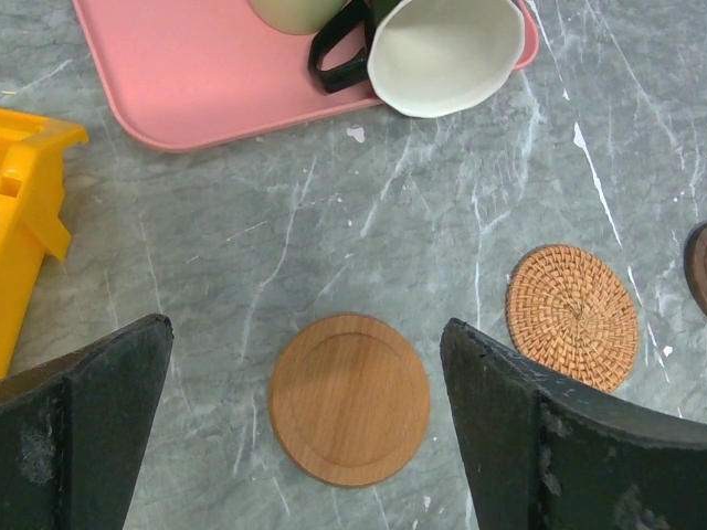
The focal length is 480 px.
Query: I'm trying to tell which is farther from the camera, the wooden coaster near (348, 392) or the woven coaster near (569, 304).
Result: woven coaster
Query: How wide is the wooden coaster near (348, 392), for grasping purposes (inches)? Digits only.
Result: 3.5
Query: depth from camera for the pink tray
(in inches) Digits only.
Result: 11.3
